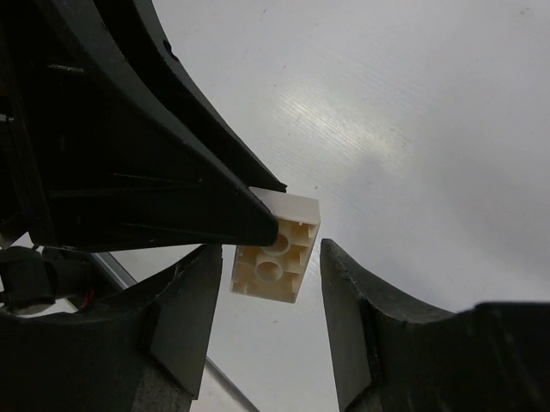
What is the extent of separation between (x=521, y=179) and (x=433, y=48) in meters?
0.169

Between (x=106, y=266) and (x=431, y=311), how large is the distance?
1.833ft

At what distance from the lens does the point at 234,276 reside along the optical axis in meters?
0.153

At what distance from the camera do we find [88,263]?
53.8 cm

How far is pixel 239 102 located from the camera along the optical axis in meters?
0.461

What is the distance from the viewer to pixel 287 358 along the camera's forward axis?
42.4 centimetres

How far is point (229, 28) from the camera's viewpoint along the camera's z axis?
1.542 feet

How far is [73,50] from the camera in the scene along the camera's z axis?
0.283ft

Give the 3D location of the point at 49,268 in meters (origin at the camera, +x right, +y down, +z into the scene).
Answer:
(-0.332, 0.091, 0.477)

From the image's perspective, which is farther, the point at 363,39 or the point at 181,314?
the point at 363,39

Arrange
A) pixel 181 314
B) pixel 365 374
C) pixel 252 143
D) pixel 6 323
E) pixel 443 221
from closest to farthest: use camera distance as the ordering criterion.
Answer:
pixel 6 323, pixel 365 374, pixel 181 314, pixel 443 221, pixel 252 143

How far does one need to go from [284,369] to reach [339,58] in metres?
0.393

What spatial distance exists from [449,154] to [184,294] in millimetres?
348

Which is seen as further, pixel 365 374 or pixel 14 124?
pixel 14 124

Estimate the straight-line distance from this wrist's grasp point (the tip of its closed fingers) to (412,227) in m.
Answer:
0.271

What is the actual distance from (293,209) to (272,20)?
1.290ft

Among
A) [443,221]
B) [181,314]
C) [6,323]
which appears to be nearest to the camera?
[6,323]

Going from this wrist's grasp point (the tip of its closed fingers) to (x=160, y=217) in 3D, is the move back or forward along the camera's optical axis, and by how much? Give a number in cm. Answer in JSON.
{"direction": "back", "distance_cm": 2.1}

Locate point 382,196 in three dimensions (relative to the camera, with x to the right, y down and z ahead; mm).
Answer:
(115, -8, 387)

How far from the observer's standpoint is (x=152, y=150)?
0.372ft

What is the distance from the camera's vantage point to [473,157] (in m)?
0.354

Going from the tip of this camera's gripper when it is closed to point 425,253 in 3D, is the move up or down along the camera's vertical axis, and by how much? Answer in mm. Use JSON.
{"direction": "down", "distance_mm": 36}

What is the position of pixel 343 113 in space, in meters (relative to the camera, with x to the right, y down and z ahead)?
(0.074, -0.109, 0.407)

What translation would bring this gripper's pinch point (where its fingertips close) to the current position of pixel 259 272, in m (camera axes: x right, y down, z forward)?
(-0.005, 0.012, 0.002)

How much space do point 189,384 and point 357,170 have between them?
13.15 inches

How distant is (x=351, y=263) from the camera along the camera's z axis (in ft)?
0.366
